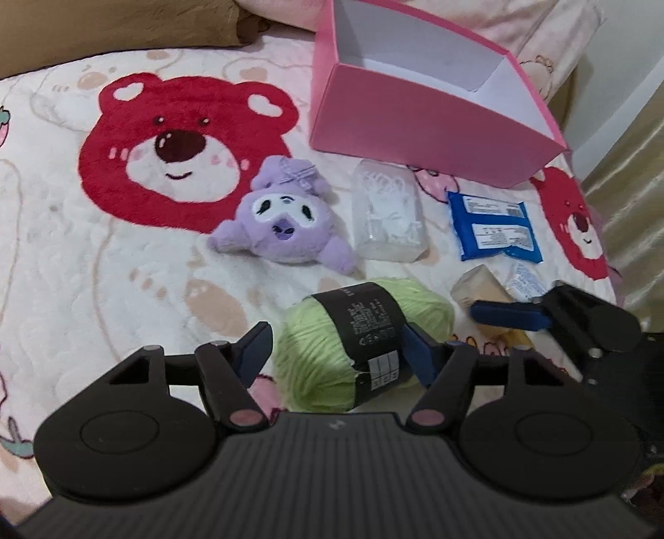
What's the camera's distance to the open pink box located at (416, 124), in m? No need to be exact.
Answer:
0.26 meters.
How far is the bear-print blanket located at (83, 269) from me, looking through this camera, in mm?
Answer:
183 millimeters.
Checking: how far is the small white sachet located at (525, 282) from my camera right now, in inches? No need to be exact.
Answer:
11 inches.
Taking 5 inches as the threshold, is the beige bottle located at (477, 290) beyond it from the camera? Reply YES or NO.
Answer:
YES.
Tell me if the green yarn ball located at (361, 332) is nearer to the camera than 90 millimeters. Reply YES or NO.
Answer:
NO.
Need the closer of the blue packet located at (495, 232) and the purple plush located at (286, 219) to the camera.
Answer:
The purple plush.
